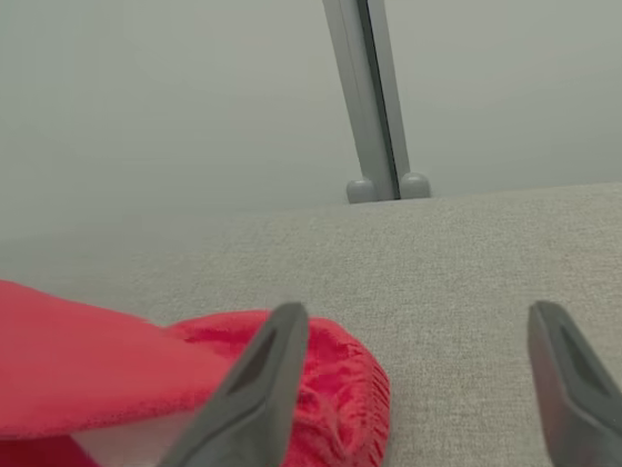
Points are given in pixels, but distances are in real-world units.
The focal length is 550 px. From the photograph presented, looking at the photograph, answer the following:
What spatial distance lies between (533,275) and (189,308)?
0.19m

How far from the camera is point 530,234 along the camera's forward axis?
31.1 cm

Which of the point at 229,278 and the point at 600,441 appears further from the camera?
the point at 229,278

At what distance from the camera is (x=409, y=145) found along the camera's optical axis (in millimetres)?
693

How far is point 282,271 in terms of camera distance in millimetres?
333

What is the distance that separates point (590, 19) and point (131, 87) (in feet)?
1.81

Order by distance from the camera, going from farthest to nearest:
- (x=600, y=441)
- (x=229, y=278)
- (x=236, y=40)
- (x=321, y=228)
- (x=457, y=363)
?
(x=236, y=40) > (x=321, y=228) > (x=229, y=278) > (x=457, y=363) > (x=600, y=441)

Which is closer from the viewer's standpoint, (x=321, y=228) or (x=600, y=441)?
(x=600, y=441)

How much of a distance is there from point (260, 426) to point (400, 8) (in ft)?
1.99

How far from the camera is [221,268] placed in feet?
1.16

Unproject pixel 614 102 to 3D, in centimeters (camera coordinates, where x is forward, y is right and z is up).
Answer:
(59.2, 34.7, 15.2)

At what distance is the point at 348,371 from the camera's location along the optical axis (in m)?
0.19

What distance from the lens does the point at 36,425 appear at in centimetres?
17.1

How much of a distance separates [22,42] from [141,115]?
15.8 centimetres

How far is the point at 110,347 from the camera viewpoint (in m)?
0.21

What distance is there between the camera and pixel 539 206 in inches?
13.66

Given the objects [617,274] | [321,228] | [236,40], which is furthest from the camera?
[236,40]

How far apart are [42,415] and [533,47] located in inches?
23.16

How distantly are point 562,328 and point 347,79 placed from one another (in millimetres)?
620

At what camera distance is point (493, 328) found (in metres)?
0.24

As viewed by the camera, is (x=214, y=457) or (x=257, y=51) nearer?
(x=214, y=457)

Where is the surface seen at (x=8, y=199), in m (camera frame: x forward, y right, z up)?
(0.898, -0.443, 0.047)

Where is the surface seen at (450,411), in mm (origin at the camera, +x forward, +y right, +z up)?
(207, 54, -71)
